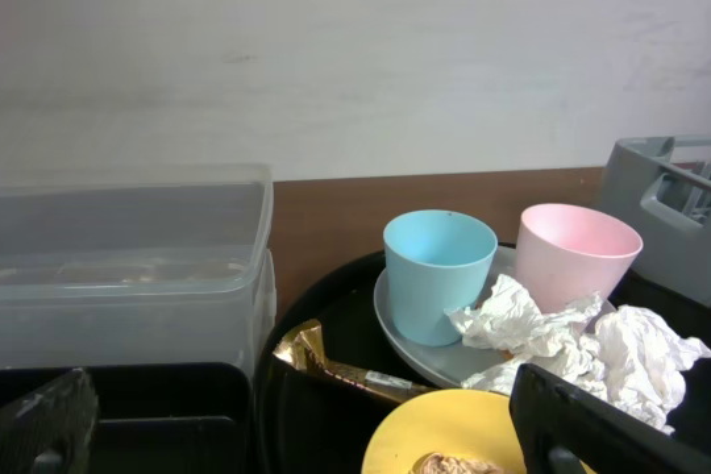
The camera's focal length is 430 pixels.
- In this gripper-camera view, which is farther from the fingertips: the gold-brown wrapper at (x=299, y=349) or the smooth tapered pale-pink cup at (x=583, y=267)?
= smooth tapered pale-pink cup
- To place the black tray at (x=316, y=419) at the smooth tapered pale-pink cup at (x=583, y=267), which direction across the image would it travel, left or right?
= right
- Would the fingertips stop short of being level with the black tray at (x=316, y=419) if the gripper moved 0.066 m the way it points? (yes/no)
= Yes
